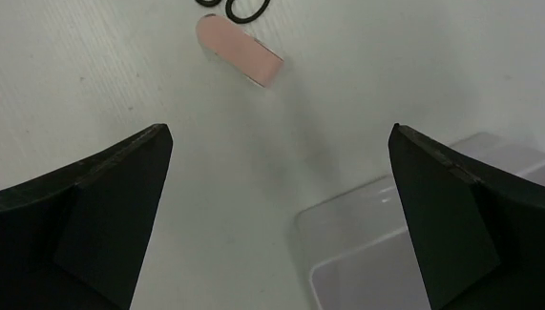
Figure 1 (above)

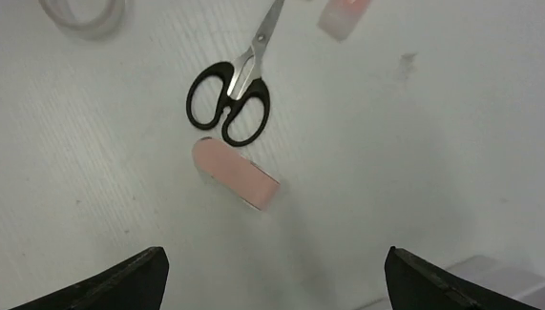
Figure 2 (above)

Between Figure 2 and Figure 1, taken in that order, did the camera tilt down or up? Down
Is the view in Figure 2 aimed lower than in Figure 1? No
